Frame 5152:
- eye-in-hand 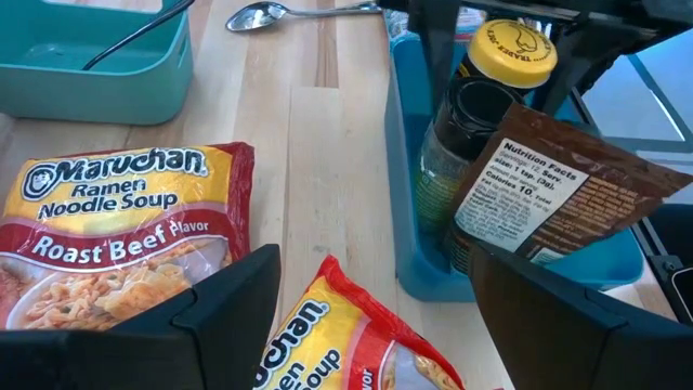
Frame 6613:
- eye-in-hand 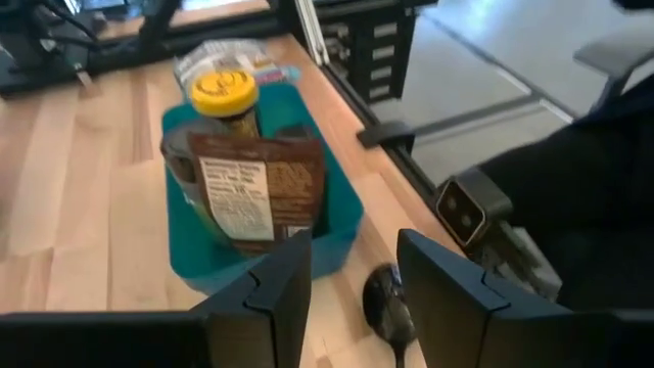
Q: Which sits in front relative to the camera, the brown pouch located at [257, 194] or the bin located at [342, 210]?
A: Looks like the brown pouch.
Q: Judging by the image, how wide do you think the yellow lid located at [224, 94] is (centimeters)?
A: It's about 4.8 centimeters across.
